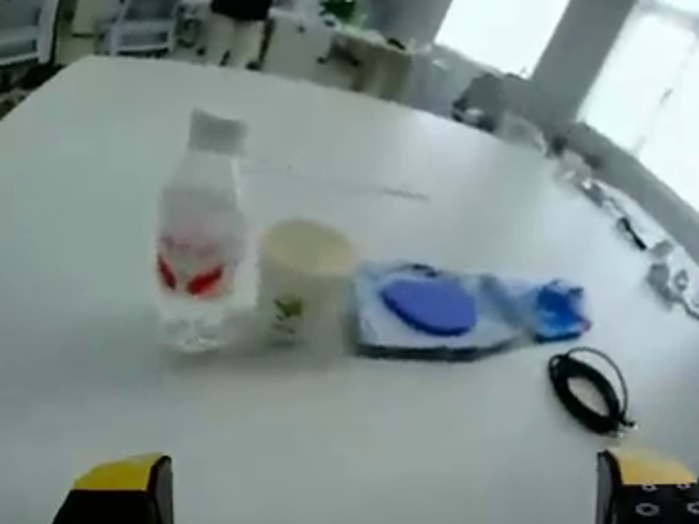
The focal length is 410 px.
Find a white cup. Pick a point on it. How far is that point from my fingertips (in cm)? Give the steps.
Where the fingertips would meet: at (364, 444), depth ≈ 12.4 cm
White cup: at (308, 261), depth ≈ 28.5 cm
Ahead = object depth − fingertip depth = 28.5 − 12.4 = 16.1 cm
Right of the fingertips ≈ -4.2 cm
Down from the fingertips ≈ -7.0 cm
Straight-line distance = √(ahead² + right² + down²) = √(16.1² + (-4.2)² + (-7.0)²) = 18.1 cm
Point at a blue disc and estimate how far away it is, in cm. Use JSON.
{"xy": [432, 304], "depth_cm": 41.5}
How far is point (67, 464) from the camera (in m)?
0.179
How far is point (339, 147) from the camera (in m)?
0.690
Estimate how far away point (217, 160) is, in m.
0.199
